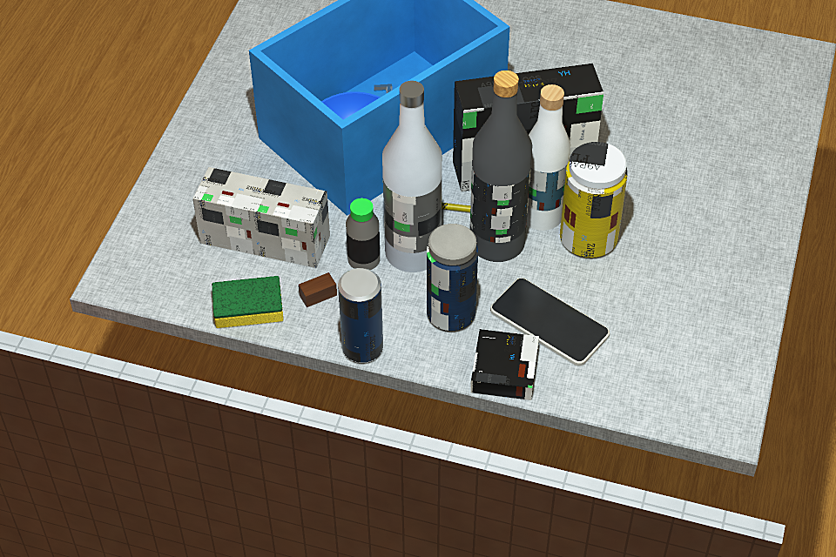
distance from camera to the sponge located at [247, 301]:
2.02 metres
camera-to-bottle located at [362, 235] distance:
2.03 metres
the point at [285, 146] z distance from camera:
2.19 metres
